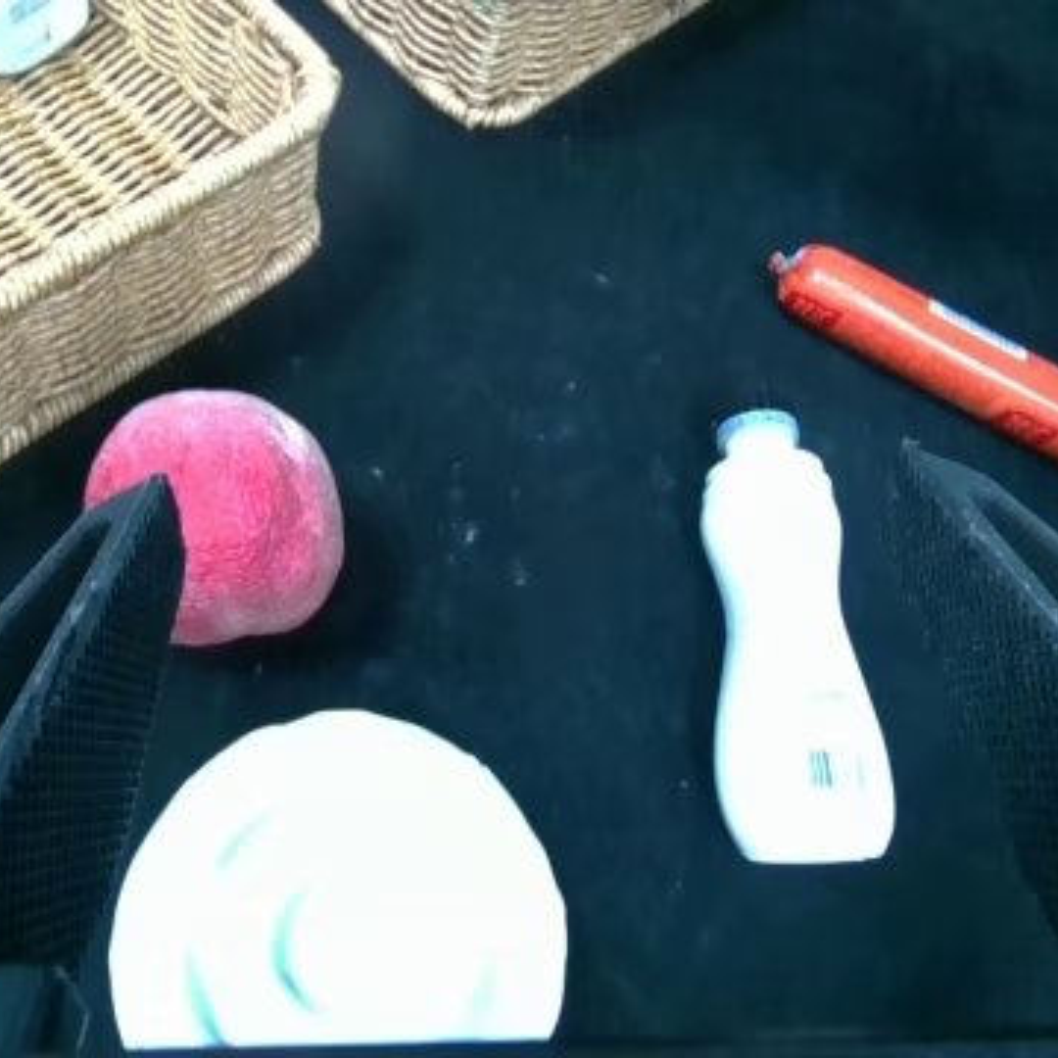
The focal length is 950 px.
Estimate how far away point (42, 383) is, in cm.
27.6
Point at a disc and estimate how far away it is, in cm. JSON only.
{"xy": [333, 900], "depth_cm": 23.4}
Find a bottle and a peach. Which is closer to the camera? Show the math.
Bottle: at (792, 677), depth ~ 26.5 cm
Peach: at (224, 515), depth ~ 22.3 cm
Comparison: 22.3 < 26.5
Closer: peach
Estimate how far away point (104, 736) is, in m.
0.10
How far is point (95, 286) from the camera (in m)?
0.26
